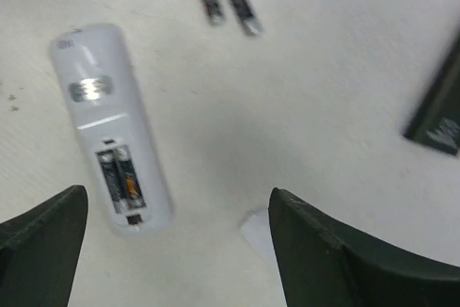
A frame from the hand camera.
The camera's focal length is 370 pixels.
In a top-bottom mirrored copy of this photo, which side shows the remote control, left or right?
a) right
b) left
b
If the camera were rotated 180 degrees about its viewing axis, would the black remote appear to the left of the gripper?
a) no
b) yes
b
If the gripper was sweeping leftward in the camera view to line up with the black remote and stopped now, which describes its error, overshot or stopped short?
a) stopped short
b) overshot
b
After a horizontal flip of this photo, the remote control would be on which side of the gripper: right or left?
a) right
b) left
a
